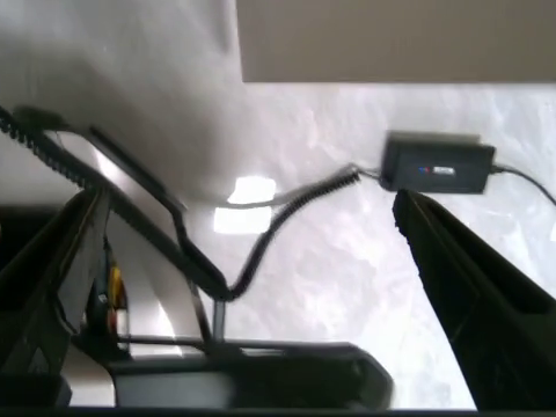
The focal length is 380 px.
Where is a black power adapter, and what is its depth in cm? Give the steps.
Pixel: (434, 162)
Opposite edges: (382, 160), (491, 166)
Apparent size = sqrt((491 - 382)^2 + (166 - 160)^2) = 109 px
Physical size ≈ 21.2 cm
Distance = focal length * physical size / apparent size = 380 * 21.2 / 109 = 73.9 cm
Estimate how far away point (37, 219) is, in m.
0.46
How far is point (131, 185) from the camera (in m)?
0.46
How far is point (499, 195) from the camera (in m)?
0.80
